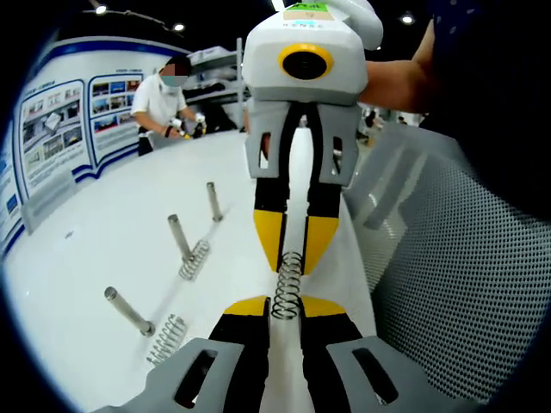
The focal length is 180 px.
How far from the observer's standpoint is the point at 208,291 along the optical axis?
0.15m

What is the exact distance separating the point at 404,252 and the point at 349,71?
0.562ft

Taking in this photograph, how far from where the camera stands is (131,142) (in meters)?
1.66

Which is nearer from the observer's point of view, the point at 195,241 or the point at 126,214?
the point at 195,241

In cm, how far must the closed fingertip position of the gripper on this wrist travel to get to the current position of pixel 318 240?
4.5

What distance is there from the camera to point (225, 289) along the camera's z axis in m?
0.16

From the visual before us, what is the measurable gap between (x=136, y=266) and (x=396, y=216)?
1.071ft

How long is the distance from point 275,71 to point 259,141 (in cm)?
5.0

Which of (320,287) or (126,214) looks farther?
(126,214)

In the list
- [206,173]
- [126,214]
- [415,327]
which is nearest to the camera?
[415,327]

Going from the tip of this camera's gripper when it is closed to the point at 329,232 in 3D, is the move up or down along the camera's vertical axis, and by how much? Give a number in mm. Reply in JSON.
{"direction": "up", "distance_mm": 44}

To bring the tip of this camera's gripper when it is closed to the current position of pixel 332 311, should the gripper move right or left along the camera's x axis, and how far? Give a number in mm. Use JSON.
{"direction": "right", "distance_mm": 23}

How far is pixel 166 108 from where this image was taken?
105.2cm

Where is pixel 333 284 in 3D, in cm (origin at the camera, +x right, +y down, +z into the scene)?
(5.1, 7.0, 16.2)

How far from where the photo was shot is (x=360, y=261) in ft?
0.61

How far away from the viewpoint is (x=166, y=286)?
15.2 cm

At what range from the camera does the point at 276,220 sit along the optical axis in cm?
12.1

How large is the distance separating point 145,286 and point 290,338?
159 mm

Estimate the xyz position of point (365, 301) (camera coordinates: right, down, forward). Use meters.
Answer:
(0.078, 0.083, 0.141)

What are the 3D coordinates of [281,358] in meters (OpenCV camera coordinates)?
(0.000, 0.107, 0.102)

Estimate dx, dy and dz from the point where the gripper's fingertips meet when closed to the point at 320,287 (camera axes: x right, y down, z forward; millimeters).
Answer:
(34, 13, 43)

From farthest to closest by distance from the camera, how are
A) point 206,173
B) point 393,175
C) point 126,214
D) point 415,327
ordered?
1. point 206,173
2. point 126,214
3. point 393,175
4. point 415,327

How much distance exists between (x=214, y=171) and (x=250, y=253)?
0.34 meters

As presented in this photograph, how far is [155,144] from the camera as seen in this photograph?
1102mm

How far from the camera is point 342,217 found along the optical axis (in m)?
0.26

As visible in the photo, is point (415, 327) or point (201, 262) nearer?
point (415, 327)

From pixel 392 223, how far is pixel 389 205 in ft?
0.09
